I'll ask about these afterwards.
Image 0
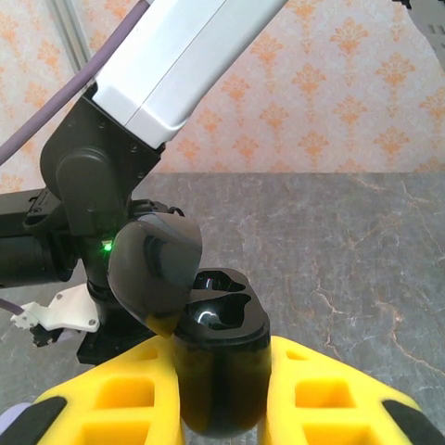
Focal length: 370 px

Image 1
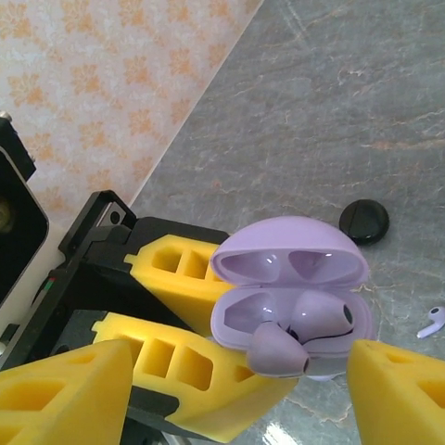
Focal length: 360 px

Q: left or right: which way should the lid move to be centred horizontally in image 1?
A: Left
